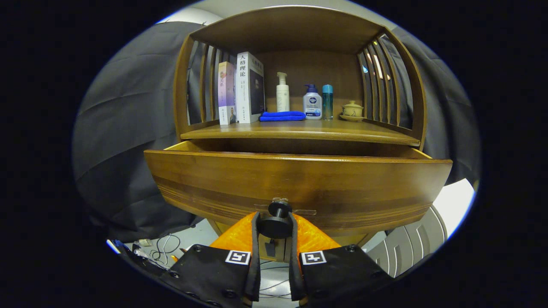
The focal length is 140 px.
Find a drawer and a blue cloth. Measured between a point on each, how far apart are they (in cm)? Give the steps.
Drawer: pixel (299, 184), depth ≈ 13.4 cm
Blue cloth: pixel (282, 116), depth ≈ 39.1 cm
Gap in the image plane ≈ 17.3 cm
Depth gap = 39.1 - 13.4 = 25.7 cm
Total distance = √(gap in the image plane² + depth gap²) = √(17.3² + 25.7²) = 31.0 cm
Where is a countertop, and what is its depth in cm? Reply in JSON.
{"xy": [299, 130], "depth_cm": 23.4}
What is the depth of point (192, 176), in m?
0.161
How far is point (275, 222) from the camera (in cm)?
11.3
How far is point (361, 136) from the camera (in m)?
0.202
